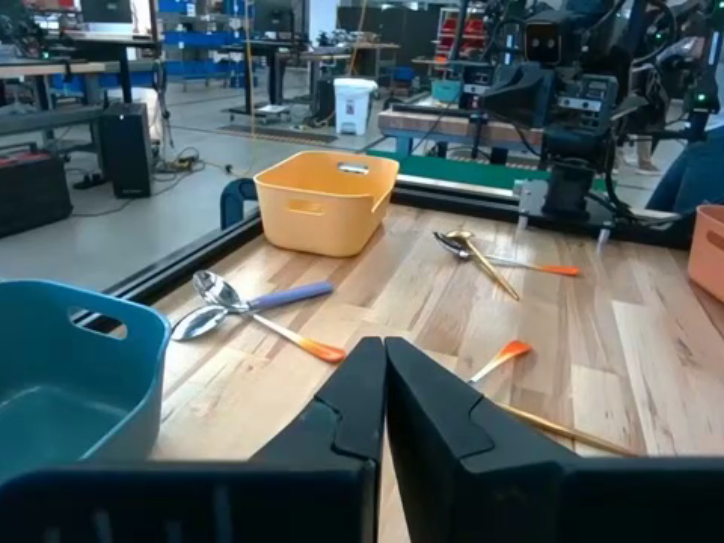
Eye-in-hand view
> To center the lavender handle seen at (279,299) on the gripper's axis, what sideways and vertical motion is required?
left by 69 millimetres, down by 123 millimetres
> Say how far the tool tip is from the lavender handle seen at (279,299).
357 millimetres
